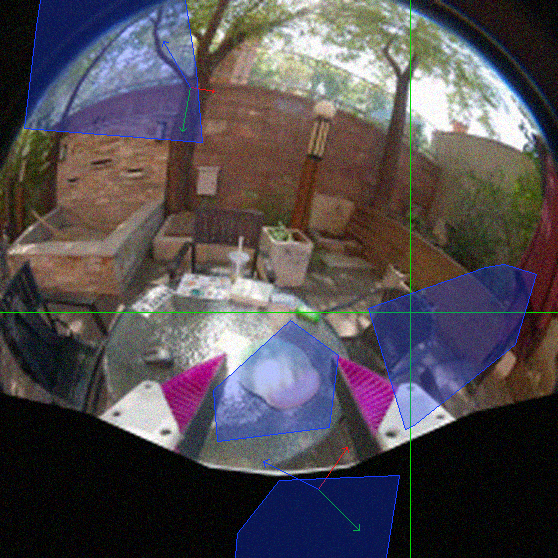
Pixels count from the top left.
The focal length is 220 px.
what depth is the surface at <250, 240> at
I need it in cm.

151

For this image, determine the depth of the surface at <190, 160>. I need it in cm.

286

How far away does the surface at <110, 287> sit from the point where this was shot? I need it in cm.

155

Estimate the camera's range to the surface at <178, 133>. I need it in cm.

229

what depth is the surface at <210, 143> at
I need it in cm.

280

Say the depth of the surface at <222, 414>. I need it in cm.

43

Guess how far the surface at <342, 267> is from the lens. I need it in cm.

302

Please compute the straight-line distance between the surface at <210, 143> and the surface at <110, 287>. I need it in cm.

257

